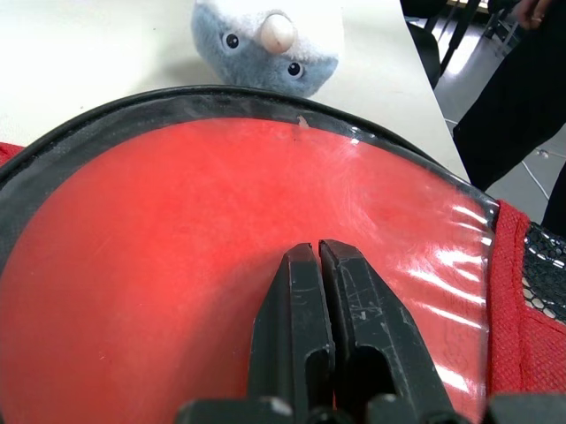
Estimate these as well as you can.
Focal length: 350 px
Prompt: distance camera the spot at (307, 238)
Response: Approx. 11.9 centimeters

Prompt: The spot at (185, 370) and the spot at (55, 206): which one is nearer to the camera?
Response: The spot at (185, 370)

Prompt: which one is more distant the spot at (398, 99) or the spot at (336, 227)
Response: The spot at (398, 99)

Prompt: How much greater is the camera distance to the spot at (369, 197) than to the spot at (34, 246)?
Response: Approx. 4.0 centimeters

Prompt: If you measured straight from the spot at (336, 227) to the spot at (307, 238) with a ruler, what would you get?
Response: Approx. 1.3 centimeters

Prompt: Estimate the true distance between the spot at (398, 99) and the spot at (185, 370).
Response: Approx. 20.8 centimeters

